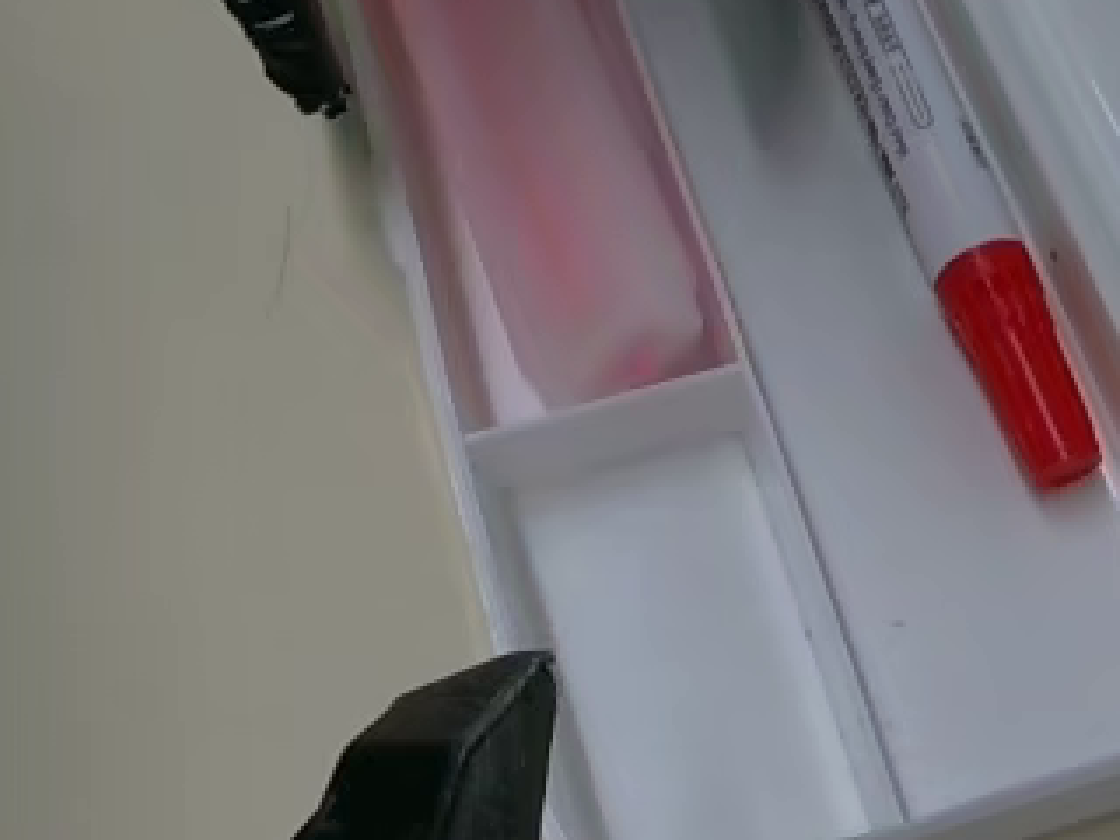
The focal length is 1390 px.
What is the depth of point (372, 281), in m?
0.193
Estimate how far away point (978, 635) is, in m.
0.173
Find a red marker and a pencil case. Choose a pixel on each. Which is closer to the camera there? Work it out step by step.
Red marker: at (915, 124), depth ≈ 19.0 cm
Pencil case: at (778, 757), depth ≈ 16.7 cm
Comparison: 16.7 < 19.0
Closer to the camera: pencil case
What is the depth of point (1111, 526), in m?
0.177
